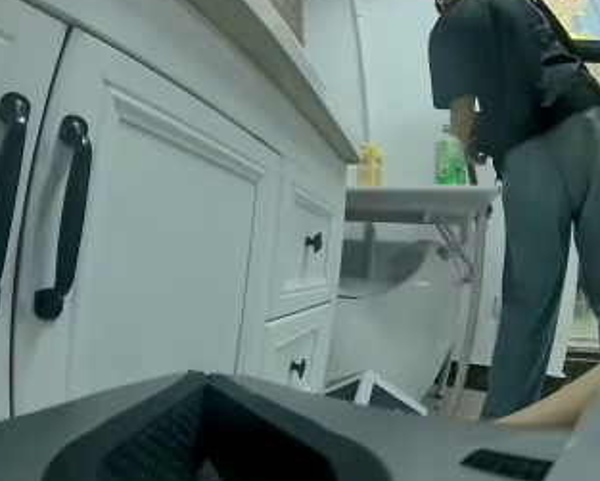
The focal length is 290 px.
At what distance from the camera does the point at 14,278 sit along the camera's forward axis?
107 millimetres

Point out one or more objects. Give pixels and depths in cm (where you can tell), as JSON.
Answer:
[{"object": "door handles", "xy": [69, 221], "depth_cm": 12.0}, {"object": "person", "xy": [531, 163]}]

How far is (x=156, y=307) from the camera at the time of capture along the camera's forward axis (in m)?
0.21

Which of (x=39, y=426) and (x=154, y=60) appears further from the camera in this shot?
(x=154, y=60)

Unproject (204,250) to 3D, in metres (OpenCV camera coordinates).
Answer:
(-0.089, 0.010, 0.263)

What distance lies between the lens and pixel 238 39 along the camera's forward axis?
28.0 cm

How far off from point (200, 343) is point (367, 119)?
62.85 inches

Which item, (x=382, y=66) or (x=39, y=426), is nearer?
(x=39, y=426)

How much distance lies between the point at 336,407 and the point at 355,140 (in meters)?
0.62

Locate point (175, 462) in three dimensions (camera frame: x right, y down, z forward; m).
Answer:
(-0.035, 0.075, 0.076)

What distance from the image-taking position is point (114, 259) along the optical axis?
17.1cm

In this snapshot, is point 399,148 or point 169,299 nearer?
point 169,299

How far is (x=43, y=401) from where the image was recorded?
119 mm

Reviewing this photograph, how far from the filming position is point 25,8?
88 millimetres

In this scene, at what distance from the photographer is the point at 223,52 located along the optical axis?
0.27 meters

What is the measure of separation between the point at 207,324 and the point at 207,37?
0.966 feet

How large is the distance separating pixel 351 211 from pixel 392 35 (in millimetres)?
1229

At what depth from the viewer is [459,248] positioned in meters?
1.00
